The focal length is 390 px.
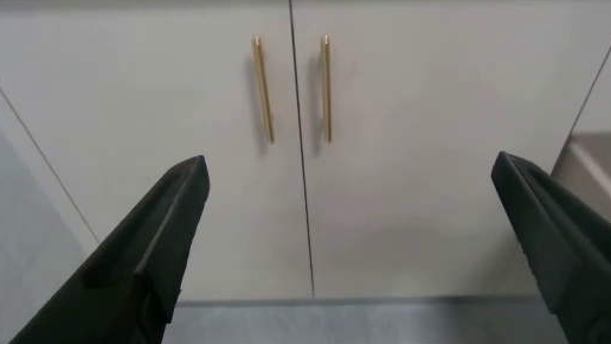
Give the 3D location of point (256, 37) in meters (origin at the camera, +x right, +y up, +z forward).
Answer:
(-0.056, 0.152, 0.436)

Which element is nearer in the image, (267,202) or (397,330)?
(267,202)

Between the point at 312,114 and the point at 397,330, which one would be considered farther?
the point at 397,330

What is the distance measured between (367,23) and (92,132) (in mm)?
399

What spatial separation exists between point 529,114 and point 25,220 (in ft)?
2.44

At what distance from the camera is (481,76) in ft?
1.55

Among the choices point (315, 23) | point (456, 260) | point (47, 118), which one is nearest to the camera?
point (315, 23)

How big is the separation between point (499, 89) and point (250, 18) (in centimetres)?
32.6

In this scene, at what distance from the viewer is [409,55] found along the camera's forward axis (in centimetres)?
45.7

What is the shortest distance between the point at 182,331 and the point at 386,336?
464 mm

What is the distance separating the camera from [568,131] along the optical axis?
527 mm

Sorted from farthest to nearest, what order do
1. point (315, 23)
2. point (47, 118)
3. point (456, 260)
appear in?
point (456, 260)
point (47, 118)
point (315, 23)

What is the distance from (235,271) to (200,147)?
294 mm

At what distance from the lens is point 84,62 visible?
47.1 cm

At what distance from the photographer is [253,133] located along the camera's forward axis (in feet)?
1.76

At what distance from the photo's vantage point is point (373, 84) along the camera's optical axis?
0.48 metres

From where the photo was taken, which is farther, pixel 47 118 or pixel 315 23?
pixel 47 118

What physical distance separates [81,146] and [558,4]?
0.64 metres

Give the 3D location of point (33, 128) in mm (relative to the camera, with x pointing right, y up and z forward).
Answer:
(-378, 60, 538)

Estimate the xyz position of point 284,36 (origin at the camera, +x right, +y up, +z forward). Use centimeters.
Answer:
(-2.4, 15.6, 44.4)

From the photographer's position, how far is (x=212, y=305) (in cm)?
89.8

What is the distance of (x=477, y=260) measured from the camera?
2.346 ft

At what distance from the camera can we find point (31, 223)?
22.75 inches
